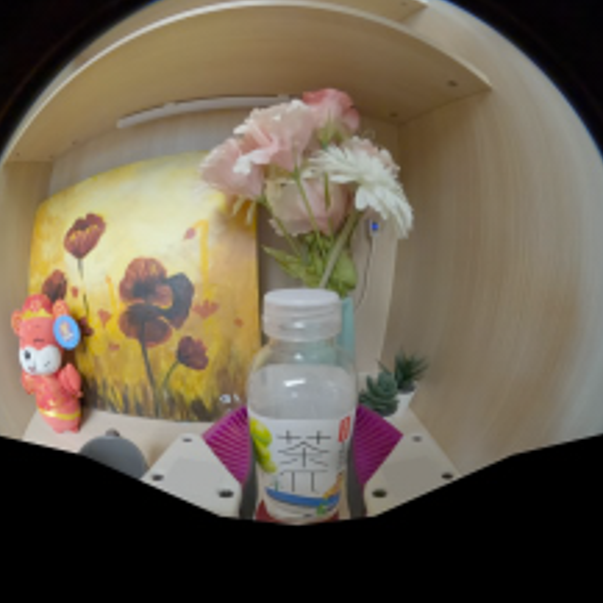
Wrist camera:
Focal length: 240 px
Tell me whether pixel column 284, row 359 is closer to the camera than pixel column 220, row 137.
yes
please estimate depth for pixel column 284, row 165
Pixel column 284, row 165 has a depth from the camera of 18.6 centimeters.
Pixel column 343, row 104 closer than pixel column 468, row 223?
yes
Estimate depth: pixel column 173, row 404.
The picture puts pixel column 173, row 404 at a depth of 29.8 centimeters.
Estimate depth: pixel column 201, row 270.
The camera depth at pixel column 201, row 270 is 29.1 centimeters.
